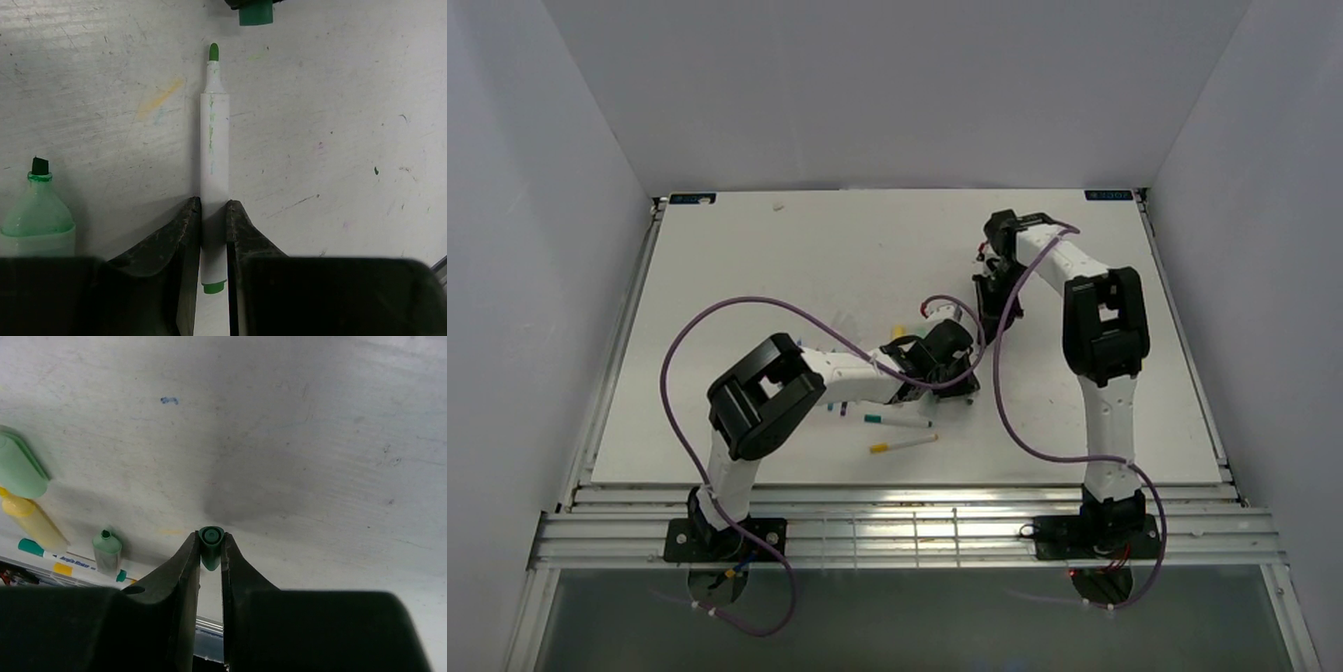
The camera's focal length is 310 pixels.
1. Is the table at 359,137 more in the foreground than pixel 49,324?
No
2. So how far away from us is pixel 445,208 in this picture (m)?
It's 0.319 m away.
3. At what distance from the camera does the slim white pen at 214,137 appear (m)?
Roughly 0.139 m from the viewpoint.
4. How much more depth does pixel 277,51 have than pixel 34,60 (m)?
That's about 0.052 m.
